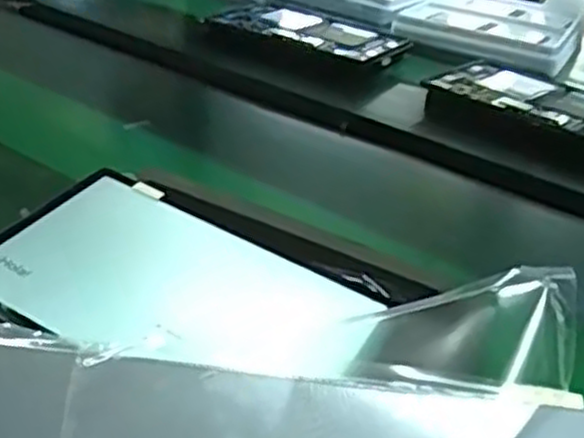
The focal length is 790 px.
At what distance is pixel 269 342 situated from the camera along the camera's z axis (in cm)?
56.2

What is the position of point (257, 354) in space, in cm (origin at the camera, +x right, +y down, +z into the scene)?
(-2.4, 9.6, 55.8)

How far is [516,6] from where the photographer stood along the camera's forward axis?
142.7cm

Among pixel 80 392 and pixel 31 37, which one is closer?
pixel 80 392

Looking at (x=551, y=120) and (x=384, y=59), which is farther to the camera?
(x=384, y=59)

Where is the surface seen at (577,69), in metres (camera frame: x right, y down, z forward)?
(0.504, -0.264, 1.400)

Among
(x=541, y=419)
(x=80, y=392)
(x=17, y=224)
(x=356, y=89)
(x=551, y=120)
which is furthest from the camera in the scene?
(x=356, y=89)

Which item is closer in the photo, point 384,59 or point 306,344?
point 306,344

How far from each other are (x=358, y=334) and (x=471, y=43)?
75.7cm

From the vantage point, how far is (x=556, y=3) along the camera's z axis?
4.751 ft

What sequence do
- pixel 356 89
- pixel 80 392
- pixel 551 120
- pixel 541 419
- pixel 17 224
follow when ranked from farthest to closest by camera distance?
1. pixel 356 89
2. pixel 551 120
3. pixel 17 224
4. pixel 80 392
5. pixel 541 419

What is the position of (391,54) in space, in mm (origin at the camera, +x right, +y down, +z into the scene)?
(141, -233, 1110)

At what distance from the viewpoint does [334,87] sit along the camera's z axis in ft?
3.60

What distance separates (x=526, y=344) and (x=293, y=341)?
321 mm

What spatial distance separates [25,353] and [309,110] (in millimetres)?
665

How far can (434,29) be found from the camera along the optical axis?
123.4cm

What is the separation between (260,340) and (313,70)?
2.054ft

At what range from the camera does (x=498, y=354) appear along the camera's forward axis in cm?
25.6

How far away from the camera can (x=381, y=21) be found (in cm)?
131.2

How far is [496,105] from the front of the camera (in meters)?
0.95

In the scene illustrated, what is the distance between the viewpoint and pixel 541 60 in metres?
1.14

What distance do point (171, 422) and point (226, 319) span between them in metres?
0.30

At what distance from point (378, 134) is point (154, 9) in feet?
2.19
